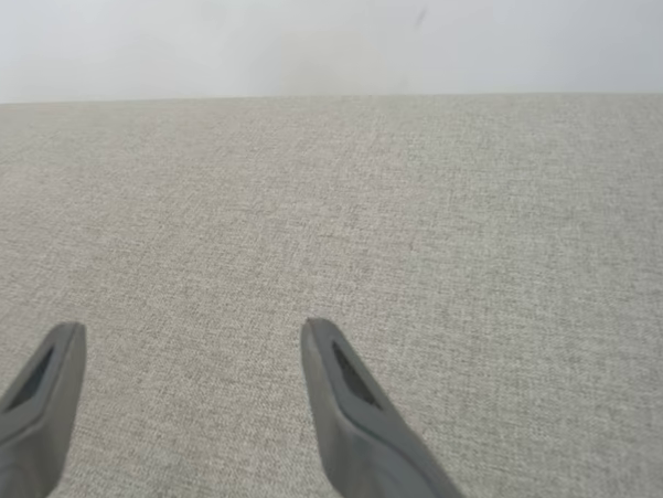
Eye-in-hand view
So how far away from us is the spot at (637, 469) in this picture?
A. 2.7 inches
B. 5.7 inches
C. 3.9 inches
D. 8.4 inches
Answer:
B.
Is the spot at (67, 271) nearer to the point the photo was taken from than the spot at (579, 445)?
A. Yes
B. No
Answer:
B.
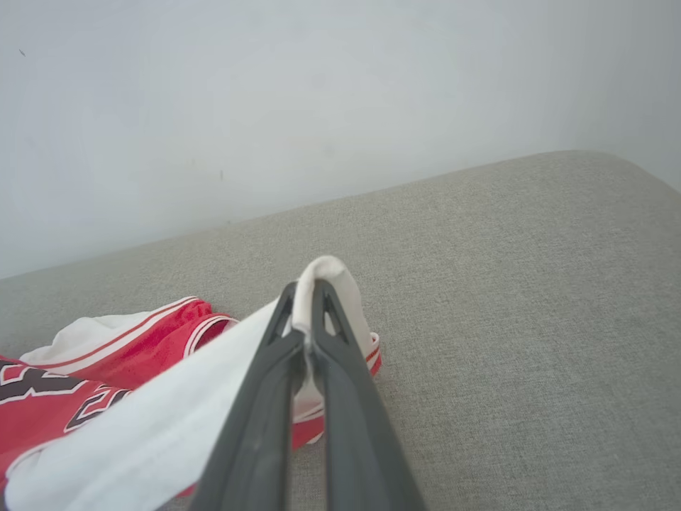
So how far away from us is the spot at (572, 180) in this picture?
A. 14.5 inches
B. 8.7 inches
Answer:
A.
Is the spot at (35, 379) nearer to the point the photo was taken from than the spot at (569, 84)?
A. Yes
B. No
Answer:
A.
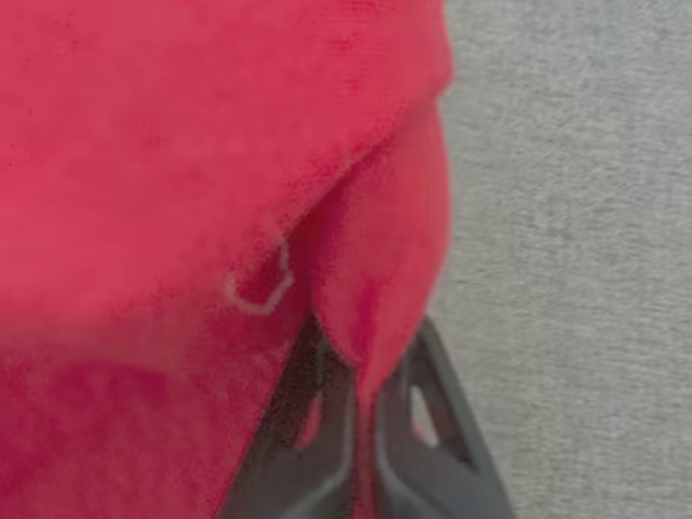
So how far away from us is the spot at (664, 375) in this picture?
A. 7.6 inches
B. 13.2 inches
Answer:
A.
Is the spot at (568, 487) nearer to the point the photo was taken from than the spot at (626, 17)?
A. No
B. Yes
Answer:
B.
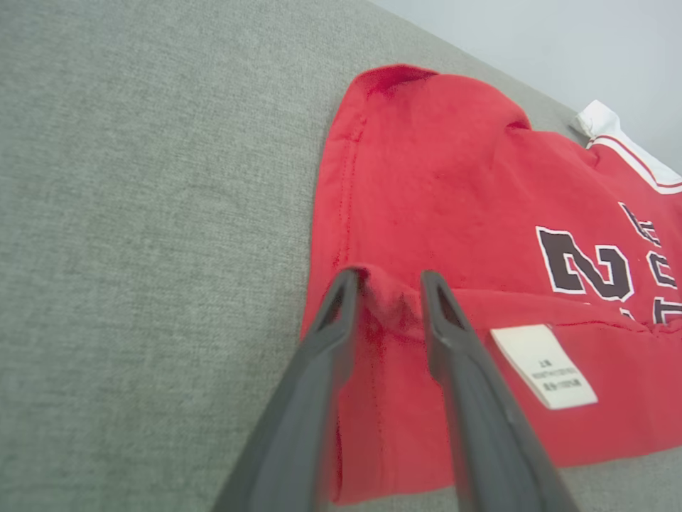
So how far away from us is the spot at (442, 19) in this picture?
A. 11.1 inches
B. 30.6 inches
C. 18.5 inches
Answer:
C.
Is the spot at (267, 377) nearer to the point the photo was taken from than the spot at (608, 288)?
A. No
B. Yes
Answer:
B.
